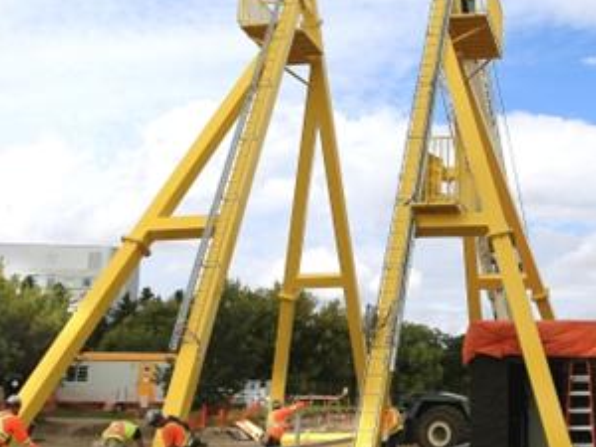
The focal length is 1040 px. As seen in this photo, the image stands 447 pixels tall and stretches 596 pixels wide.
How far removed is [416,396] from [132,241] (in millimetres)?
9704

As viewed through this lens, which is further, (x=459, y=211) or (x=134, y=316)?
(x=134, y=316)

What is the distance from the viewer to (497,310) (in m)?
24.0

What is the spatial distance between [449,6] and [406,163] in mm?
2918

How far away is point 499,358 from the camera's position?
46.2 feet

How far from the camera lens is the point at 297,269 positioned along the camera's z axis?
62.5ft

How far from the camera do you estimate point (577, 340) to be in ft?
43.9

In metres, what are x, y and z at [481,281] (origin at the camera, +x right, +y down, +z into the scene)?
(3.58, 1.12, 20.19)

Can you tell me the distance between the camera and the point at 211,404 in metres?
45.9

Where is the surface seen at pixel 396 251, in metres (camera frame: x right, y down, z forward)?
(1.27, 0.36, 13.41)

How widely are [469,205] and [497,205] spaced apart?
2946mm

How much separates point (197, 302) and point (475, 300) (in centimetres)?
833

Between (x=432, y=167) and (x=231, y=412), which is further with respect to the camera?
(x=231, y=412)

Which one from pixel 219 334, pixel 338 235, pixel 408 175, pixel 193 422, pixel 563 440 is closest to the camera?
pixel 563 440

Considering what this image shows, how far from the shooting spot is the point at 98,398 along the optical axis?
41271 mm

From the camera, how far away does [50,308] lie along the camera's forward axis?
45784 mm

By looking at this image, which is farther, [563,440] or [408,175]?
[408,175]

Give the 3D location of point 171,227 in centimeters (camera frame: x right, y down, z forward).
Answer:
(-167, 5, 1402)

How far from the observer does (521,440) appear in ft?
47.5

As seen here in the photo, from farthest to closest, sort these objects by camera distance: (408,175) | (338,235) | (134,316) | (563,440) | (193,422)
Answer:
(134,316)
(193,422)
(338,235)
(408,175)
(563,440)

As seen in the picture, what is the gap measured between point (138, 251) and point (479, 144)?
4.78m

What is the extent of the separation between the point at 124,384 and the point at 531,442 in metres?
28.3

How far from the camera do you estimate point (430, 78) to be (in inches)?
563
